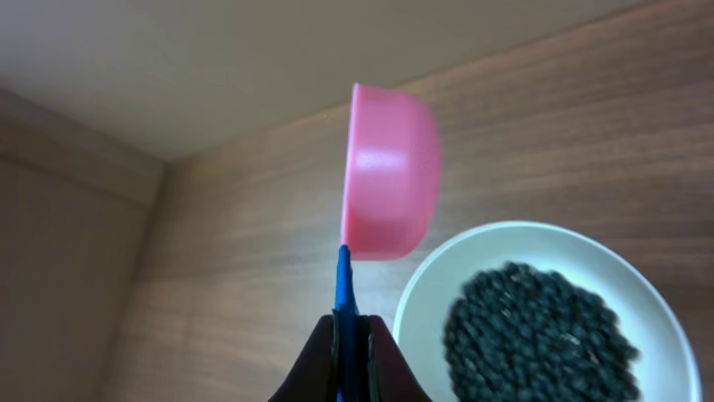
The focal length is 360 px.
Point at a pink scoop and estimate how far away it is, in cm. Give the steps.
Position in the image: (393, 145)
Endpoints: (384, 259), (399, 91)
Apparent size = √((399 - 384)² + (259 - 91)²) = 169 px
Real size ≈ 6.4 cm
Distance = focal length × real size / apparent size = 360 × 6.4 / 169 = 13.6 cm
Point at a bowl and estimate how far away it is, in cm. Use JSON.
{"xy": [541, 245], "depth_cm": 25.3}
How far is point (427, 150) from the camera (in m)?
0.131
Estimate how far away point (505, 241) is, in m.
0.266
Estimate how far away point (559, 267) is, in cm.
26.4
